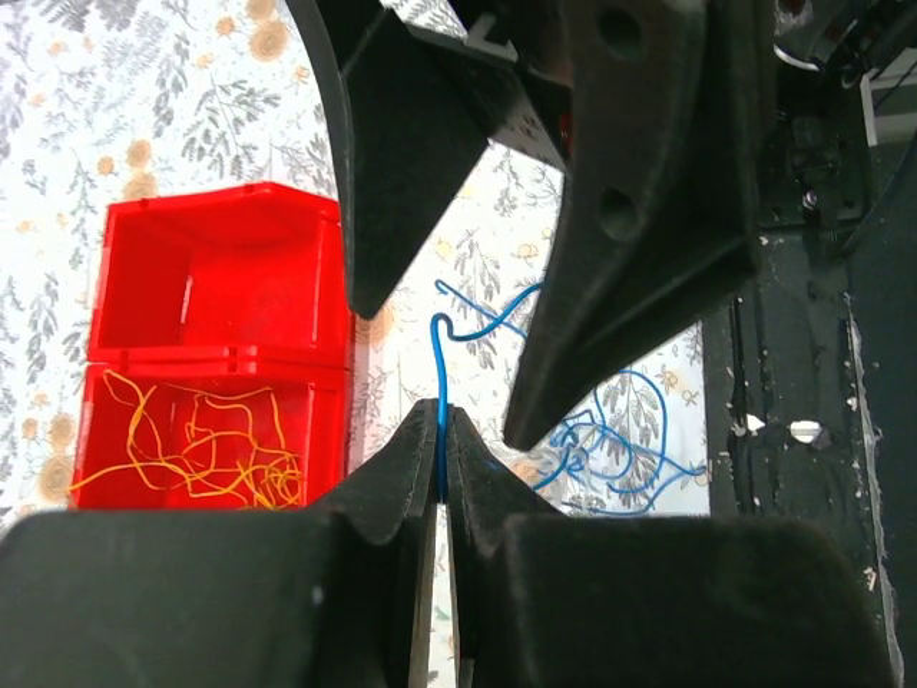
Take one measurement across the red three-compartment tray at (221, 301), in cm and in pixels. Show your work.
Physical size ≈ 18.5 cm
Edges: (89, 346), (351, 346)
Size in pixels = 351 − 89 = 262 px
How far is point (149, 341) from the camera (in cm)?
43.4
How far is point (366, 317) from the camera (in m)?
0.205
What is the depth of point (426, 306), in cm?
41.5
